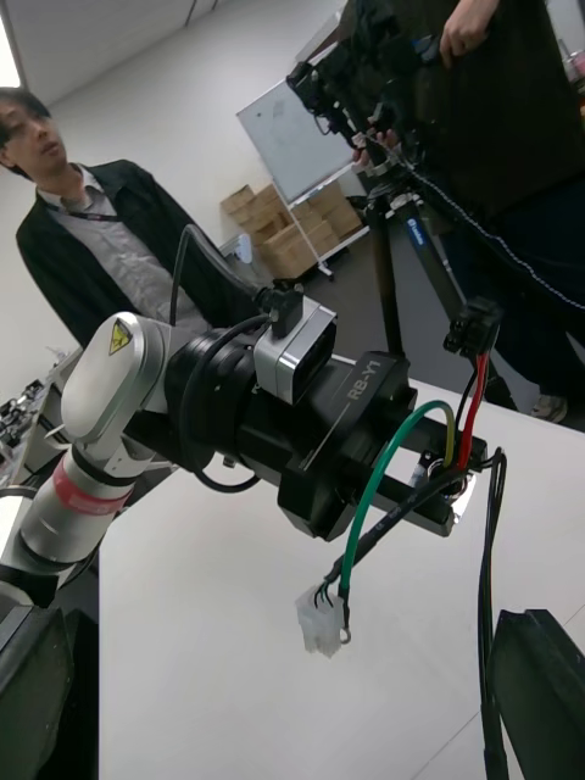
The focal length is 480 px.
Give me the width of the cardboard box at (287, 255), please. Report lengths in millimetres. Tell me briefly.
It measures about 439 millimeters.

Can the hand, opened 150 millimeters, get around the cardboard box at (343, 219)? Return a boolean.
False

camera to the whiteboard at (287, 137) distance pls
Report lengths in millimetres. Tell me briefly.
4257 millimeters from the camera.

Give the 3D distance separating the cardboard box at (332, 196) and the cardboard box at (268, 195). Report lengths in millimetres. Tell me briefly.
~615 millimeters

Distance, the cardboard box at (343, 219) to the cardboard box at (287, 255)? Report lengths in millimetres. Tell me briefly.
Roughly 656 millimeters in a straight line.

